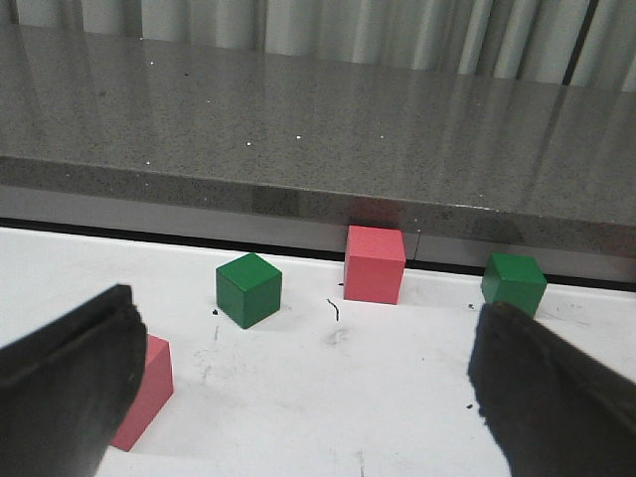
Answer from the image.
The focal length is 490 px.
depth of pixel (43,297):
49.7 centimeters
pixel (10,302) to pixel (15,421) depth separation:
42.4 centimeters
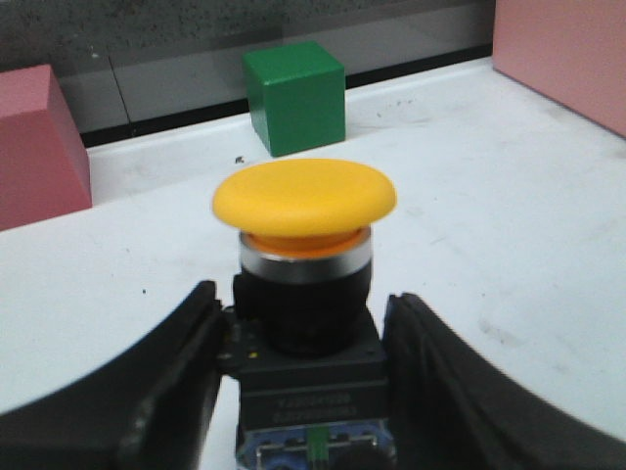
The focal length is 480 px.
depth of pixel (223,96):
33.2 centimeters
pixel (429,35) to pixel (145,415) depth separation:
29.2 centimeters
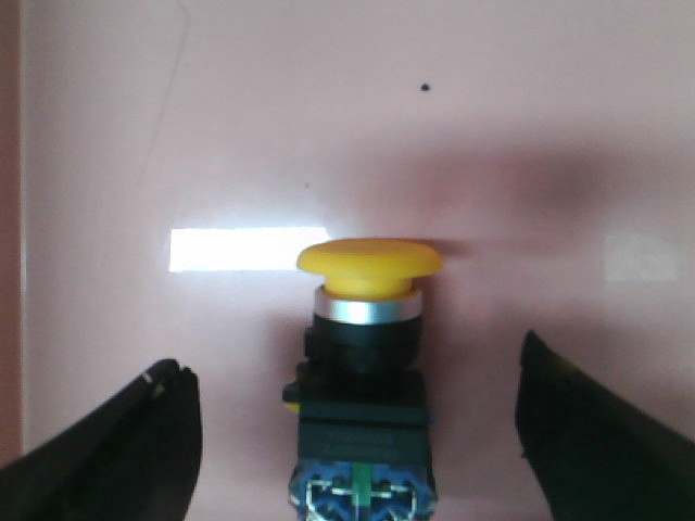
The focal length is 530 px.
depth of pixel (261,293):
17.0 centimeters
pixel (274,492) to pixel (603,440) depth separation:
9.1 centimeters
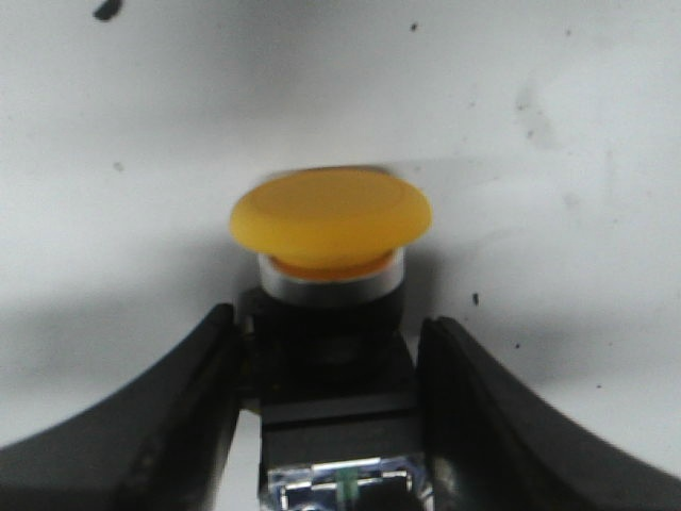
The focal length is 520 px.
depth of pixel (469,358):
9.5 centimeters
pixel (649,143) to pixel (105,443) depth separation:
5.5 centimeters
